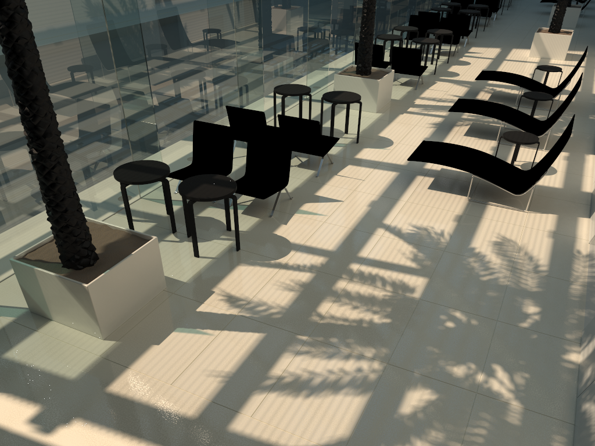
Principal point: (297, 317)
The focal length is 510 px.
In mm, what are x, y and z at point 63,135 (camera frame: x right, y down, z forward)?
(-2727, -2114, 5892)

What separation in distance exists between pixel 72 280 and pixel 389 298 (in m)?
3.20

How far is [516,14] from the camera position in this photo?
70.7 feet

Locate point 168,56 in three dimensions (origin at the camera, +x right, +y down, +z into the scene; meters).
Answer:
(-1.80, -3.64, 7.07)

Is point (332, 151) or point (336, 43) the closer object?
point (332, 151)

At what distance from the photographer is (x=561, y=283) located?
5.83 m

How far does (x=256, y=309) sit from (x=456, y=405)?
2225 mm

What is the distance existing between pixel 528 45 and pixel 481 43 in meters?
1.46

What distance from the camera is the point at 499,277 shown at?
5897 millimetres

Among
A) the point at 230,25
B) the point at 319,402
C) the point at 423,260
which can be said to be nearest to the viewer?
the point at 319,402

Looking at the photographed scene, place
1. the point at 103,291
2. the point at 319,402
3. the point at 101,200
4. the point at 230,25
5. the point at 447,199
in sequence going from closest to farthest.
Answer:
the point at 319,402
the point at 103,291
the point at 101,200
the point at 447,199
the point at 230,25

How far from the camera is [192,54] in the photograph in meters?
7.51

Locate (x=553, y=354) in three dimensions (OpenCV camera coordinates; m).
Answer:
(2.47, 0.36, 4.88)

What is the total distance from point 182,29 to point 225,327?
4.74 m

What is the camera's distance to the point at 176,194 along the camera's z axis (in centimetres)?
750

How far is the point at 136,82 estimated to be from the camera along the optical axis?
20.6ft

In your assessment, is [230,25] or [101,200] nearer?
[101,200]

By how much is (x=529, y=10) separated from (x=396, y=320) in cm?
2390

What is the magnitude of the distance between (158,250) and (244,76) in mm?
4801

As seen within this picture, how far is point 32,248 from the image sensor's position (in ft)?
16.6

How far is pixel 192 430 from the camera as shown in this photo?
412 cm

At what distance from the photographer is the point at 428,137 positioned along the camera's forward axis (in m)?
9.56

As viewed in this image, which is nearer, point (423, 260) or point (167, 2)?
point (423, 260)
